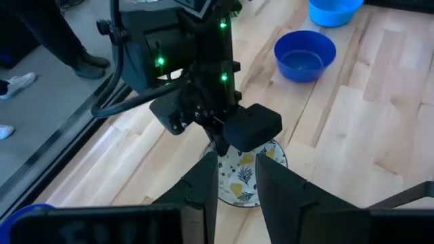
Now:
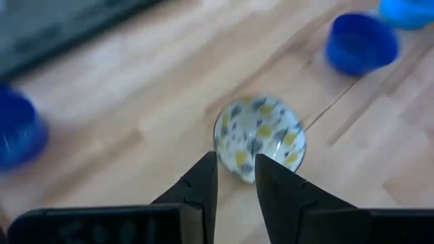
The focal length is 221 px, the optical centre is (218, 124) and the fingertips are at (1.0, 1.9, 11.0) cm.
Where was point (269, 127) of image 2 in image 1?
[250, 154]
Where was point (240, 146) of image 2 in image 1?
[231, 178]
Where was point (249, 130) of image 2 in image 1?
[235, 163]
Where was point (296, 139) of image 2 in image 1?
[275, 154]
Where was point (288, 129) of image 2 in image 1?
[265, 148]
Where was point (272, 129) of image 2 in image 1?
[253, 153]
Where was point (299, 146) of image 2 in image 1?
[280, 158]
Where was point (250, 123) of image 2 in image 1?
[233, 158]
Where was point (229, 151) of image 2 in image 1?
[224, 187]
